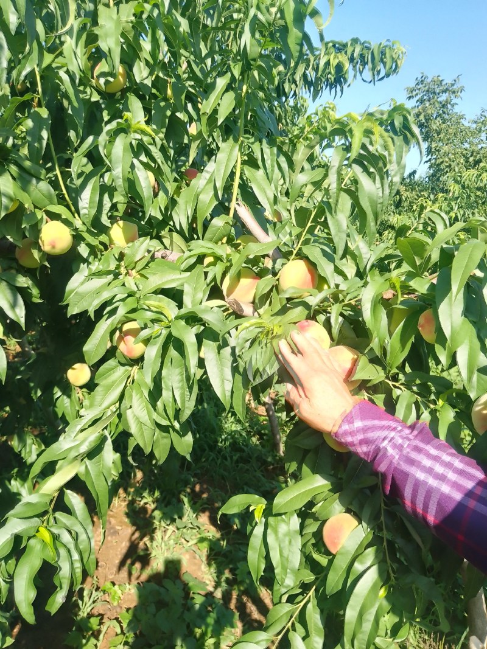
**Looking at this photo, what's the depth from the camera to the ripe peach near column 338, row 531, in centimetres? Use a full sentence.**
From the lens, the ripe peach near column 338, row 531 is about 102.1 centimetres away.

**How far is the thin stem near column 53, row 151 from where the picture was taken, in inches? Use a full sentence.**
The thin stem near column 53, row 151 appears at a camera distance of 46.9 inches.

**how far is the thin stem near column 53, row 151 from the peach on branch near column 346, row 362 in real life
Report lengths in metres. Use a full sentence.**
Taking depth into account, the peach on branch near column 346, row 362 and the thin stem near column 53, row 151 are 0.629 metres apart.

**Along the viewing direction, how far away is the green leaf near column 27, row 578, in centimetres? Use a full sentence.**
From the viewpoint of this photo, the green leaf near column 27, row 578 is 95.8 centimetres away.

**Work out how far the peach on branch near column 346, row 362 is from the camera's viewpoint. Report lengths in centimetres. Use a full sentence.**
The peach on branch near column 346, row 362 sits 103.9 centimetres from the camera.

